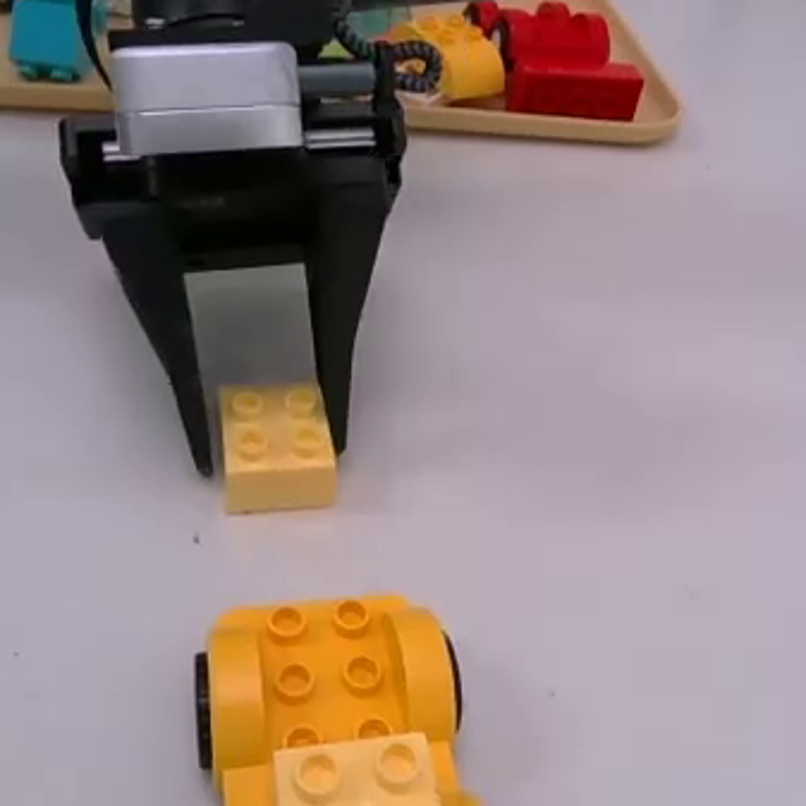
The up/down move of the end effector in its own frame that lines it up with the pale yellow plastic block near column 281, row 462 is 6.4 centimeters down.
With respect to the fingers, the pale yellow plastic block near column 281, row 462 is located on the left.
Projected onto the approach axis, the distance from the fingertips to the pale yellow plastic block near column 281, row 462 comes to 16.7 centimeters.
